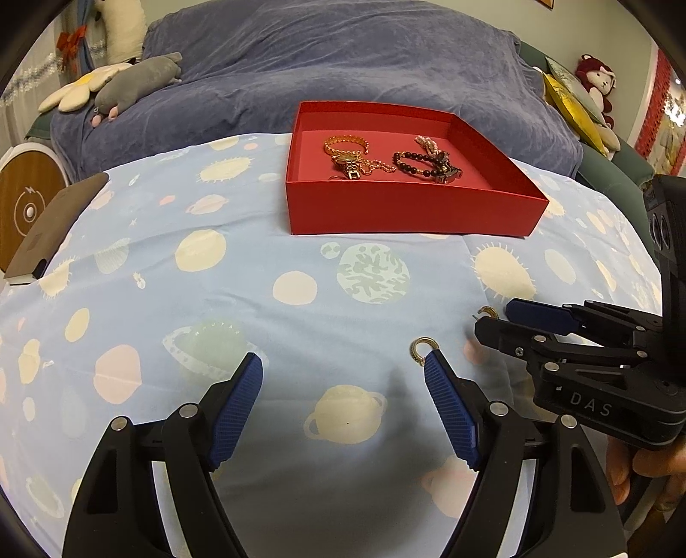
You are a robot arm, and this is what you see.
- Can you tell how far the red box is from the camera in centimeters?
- 18.6 cm
